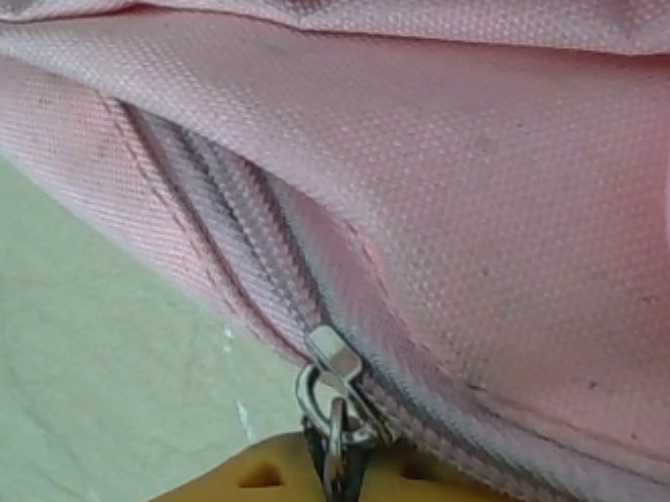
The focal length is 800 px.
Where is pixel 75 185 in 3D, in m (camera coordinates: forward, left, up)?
(0.100, 0.033, 0.008)

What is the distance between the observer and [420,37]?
86mm

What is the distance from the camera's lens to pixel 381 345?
0.261 feet

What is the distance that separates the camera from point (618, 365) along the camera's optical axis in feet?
0.243

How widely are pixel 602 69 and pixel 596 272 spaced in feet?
0.068

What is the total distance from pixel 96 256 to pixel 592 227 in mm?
138

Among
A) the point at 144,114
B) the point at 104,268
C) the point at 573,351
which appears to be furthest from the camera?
the point at 104,268

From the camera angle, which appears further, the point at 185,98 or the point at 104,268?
the point at 104,268

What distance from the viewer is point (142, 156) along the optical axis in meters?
0.095

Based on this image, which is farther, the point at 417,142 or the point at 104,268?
the point at 104,268

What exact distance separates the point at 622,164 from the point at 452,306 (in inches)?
0.82

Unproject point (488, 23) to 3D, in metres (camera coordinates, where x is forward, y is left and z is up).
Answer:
(0.079, -0.016, 0.023)

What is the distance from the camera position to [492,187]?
0.074 metres

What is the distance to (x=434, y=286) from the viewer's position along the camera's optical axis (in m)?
0.075

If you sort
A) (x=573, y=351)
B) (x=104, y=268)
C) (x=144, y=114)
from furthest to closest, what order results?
(x=104, y=268), (x=144, y=114), (x=573, y=351)

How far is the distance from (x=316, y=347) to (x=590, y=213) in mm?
30

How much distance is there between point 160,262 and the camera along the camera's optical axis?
9.5 centimetres

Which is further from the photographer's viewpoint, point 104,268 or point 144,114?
point 104,268

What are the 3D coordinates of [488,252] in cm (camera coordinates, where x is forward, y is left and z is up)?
(7.4, -1.4, 0.0)

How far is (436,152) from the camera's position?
0.076m

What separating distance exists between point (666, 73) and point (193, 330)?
121 millimetres

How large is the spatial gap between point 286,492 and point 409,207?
0.097ft

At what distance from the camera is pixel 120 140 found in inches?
3.79
